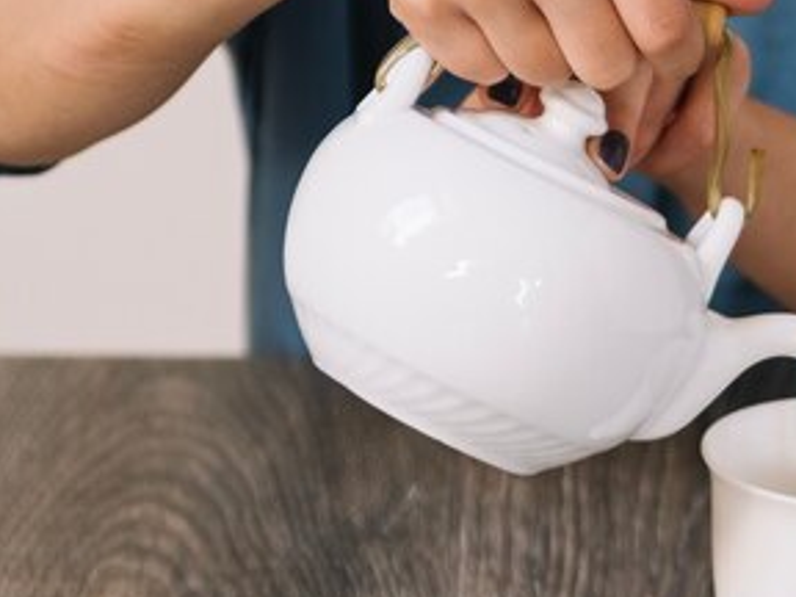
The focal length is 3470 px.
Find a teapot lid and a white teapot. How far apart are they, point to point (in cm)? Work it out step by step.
Teapot lid: at (554, 145), depth ≈ 99.1 cm
White teapot: at (512, 283), depth ≈ 95.5 cm
Gap in the image plane ≈ 4.1 cm
Depth gap = 99.1 − 95.5 = 3.6 cm
Total distance = √(gap in the image plane² + depth gap²) = √(4.1² + 3.6²) = 5.5 cm
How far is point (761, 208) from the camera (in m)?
1.274
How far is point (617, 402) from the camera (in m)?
0.989
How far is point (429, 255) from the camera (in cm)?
95.4
